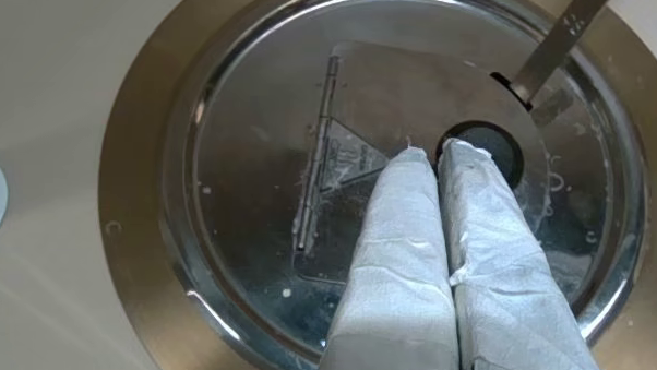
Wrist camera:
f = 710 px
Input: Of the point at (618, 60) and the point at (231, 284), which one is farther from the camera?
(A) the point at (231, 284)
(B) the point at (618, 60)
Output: (B) the point at (618, 60)
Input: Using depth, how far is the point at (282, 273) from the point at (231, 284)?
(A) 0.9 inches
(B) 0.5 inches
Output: (A) 0.9 inches
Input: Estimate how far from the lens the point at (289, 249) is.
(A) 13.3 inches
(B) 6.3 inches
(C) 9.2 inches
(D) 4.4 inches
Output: (A) 13.3 inches
